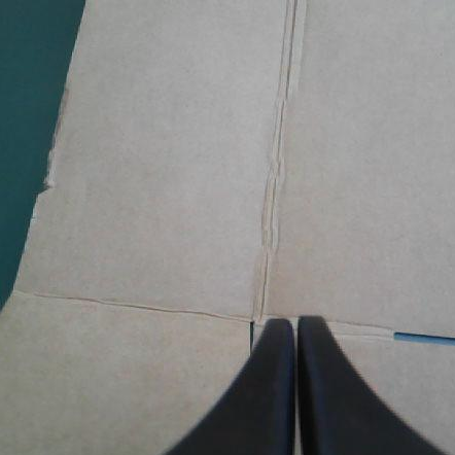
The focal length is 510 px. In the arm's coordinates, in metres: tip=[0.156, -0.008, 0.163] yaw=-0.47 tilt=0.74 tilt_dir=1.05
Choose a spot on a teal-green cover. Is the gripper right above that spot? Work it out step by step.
Teal-green cover: pixel (20, 41)
Where the gripper would land: (286, 385)
Error right in the picture ≈ -0.138 m
Error up in the picture ≈ 0.178 m
Picture right, in the arm's axes = (cos(yaw), sin(yaw)) = (cos(-0.47), sin(-0.47)) = (0.892, -0.453)
Picture up, in the arm's axes = (-sin(yaw), cos(yaw)) = (0.453, 0.892)
Move = error right × picture right + error up × picture up = -0.138 × (0.892, -0.453) + 0.178 × (0.453, 0.892) = (-0.042, 0.221) m
Target = tip + move = (0.156, -0.008) + (-0.042, 0.221) = (0.114, 0.213) m
Length of the move = √((-0.042)² + 0.221²) = 0.225 m
Lined up (within 0.02 m)? 0.225 ≥ 0.02, so no
